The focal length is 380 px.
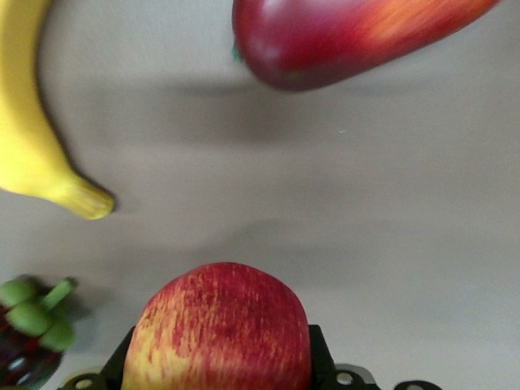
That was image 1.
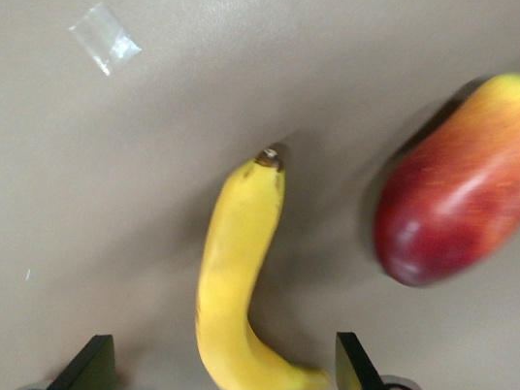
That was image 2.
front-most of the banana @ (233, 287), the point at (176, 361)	the banana @ (233, 287)
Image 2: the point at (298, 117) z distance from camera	21 centimeters
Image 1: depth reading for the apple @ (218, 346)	11 centimeters
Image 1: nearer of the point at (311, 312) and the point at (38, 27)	the point at (38, 27)
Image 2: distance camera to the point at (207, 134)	22 centimeters
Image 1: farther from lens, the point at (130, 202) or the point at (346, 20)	the point at (130, 202)
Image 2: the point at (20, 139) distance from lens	21 centimeters
